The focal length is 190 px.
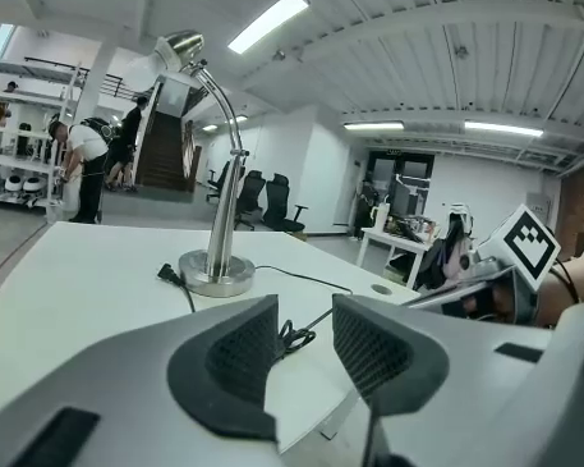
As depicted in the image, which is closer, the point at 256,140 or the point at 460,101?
the point at 460,101

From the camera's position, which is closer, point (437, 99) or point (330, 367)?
point (330, 367)

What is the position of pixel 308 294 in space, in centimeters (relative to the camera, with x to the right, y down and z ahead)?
(3.4, 13.0, 40.4)

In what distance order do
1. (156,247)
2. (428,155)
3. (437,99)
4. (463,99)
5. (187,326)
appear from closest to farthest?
(187,326) < (156,247) < (463,99) < (437,99) < (428,155)

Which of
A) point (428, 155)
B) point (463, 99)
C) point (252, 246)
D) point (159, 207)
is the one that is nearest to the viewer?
point (252, 246)

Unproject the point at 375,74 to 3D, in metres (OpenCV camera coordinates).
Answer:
(1.171, -2.215, 2.026)

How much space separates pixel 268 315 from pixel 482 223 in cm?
482.8

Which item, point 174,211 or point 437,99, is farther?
point 174,211

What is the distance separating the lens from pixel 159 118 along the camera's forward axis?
3741 mm

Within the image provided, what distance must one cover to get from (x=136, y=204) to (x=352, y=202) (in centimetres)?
464.2

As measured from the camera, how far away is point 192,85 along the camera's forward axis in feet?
12.47

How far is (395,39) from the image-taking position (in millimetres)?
1284

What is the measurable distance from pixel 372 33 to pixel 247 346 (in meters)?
2.43

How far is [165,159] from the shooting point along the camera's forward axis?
409.1cm

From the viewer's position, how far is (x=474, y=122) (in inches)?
68.17

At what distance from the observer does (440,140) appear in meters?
3.16

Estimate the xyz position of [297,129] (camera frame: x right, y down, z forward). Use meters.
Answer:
(0.088, -2.077, 3.523)

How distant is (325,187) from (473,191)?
3.25m

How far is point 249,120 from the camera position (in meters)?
4.36

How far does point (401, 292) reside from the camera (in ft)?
1.59

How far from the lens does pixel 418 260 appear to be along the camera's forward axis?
1.38 m

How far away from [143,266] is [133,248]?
0.09 meters

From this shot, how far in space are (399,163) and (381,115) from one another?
155.5cm
